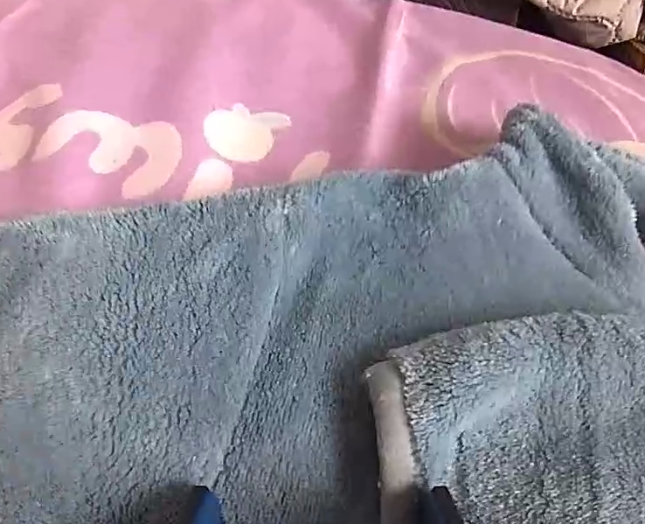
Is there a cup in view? No, there's no cup.
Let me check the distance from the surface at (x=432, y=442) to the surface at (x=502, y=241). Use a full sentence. distance from the surface at (x=432, y=442) to the surface at (x=502, y=241) is roughly 0.082 metres
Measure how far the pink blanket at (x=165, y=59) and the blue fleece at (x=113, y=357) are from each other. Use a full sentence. The estimated distance from the blue fleece at (x=113, y=357) to the pink blanket at (x=165, y=59) is 0.195 metres.
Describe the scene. A fuzzy blue-grey fleece item, which looks like a garment, is spread over a pink surface with cream lettering and designs. Part of it at the lower right has a smooth, pale edge. Some brownish puffy fabric shows at the top right, and two dark gripper tips poke in at the bottom.
